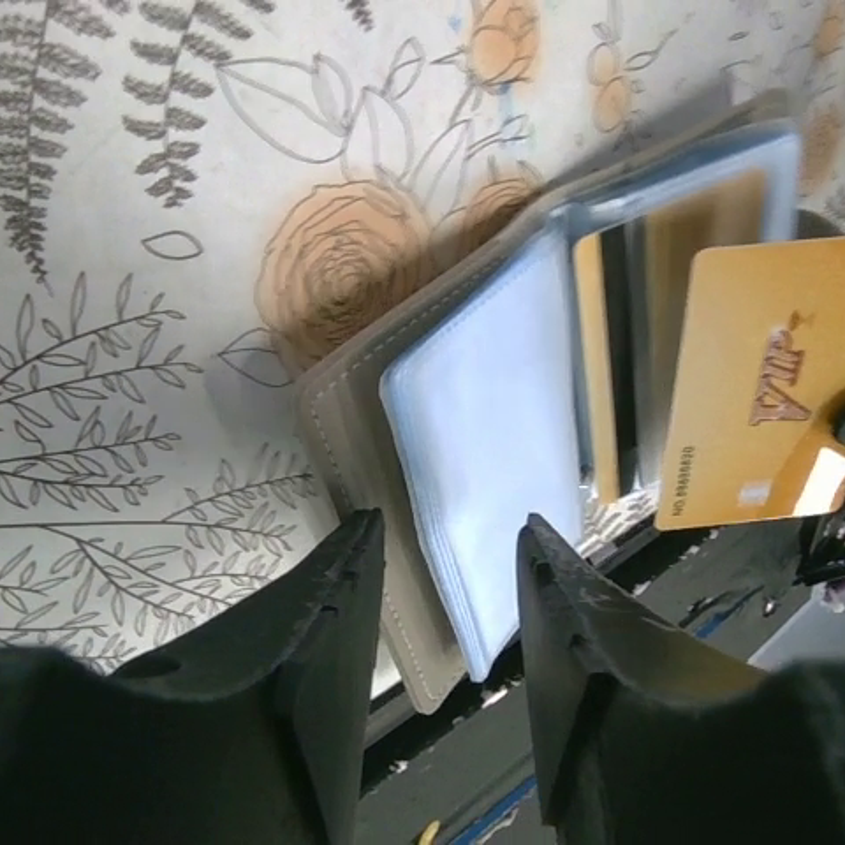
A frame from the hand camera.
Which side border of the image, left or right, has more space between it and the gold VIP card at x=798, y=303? left
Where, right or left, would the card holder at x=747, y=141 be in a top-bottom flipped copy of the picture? right
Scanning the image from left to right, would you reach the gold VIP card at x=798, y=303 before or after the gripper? after
